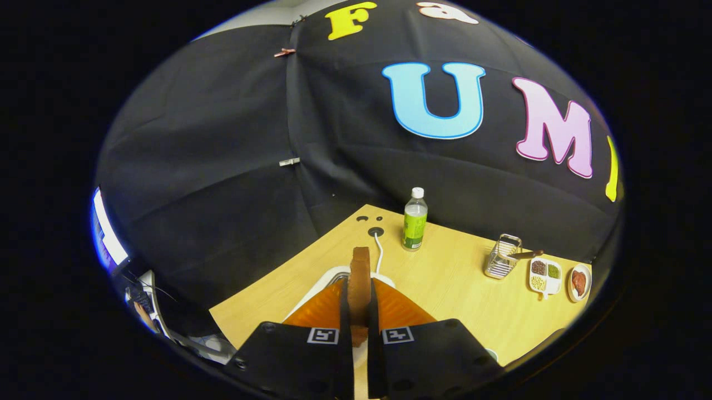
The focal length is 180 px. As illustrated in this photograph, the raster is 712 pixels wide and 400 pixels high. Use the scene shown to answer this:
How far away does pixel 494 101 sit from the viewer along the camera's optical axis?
32.3cm

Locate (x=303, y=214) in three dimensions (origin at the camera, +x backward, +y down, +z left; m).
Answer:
(-0.873, 0.038, 0.286)

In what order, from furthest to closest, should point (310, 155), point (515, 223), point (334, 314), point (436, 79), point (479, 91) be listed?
point (310, 155), point (515, 223), point (436, 79), point (479, 91), point (334, 314)

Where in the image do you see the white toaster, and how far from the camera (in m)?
[328,278], 0.265 m

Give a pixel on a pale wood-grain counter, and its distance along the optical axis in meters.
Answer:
(456,289), 0.366 meters

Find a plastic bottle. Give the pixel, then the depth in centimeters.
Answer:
(415,219), 45.6 centimeters

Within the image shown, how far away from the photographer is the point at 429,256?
49.2cm

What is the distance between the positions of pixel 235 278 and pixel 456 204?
968 millimetres

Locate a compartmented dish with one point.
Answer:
[545,276]

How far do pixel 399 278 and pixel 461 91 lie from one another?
0.64 meters

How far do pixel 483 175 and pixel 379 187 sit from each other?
1.348 ft

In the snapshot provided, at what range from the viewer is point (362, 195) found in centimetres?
81.0

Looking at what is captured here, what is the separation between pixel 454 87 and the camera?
36.8 cm

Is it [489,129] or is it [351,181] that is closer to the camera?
[489,129]

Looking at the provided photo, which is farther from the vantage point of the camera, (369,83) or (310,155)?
(310,155)

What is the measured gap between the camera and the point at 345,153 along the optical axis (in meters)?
0.74

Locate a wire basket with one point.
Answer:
(502,256)

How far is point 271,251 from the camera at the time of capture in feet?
2.46

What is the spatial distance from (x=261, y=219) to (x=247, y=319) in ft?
1.63

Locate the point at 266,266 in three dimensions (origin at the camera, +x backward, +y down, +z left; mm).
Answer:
(-738, 324, 449)

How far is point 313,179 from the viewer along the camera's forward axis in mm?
847

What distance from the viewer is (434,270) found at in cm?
43.6

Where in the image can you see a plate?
(574,293)
